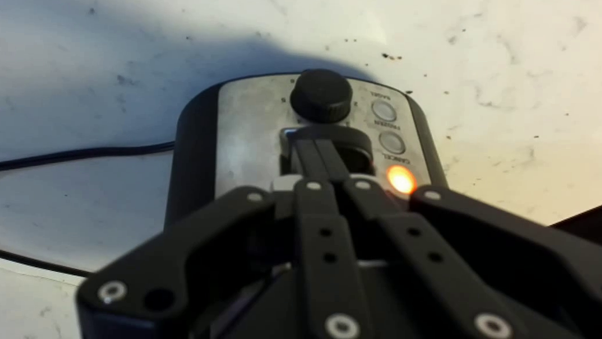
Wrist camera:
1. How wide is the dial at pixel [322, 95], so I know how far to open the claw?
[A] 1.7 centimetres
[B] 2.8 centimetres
B
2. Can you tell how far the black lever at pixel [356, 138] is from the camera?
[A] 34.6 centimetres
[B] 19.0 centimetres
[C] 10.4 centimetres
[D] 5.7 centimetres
B
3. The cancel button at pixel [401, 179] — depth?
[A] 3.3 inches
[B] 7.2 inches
B
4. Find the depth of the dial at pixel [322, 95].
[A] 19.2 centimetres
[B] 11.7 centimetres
A
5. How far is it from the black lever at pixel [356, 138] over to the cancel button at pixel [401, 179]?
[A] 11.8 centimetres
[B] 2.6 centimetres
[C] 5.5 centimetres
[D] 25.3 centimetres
B
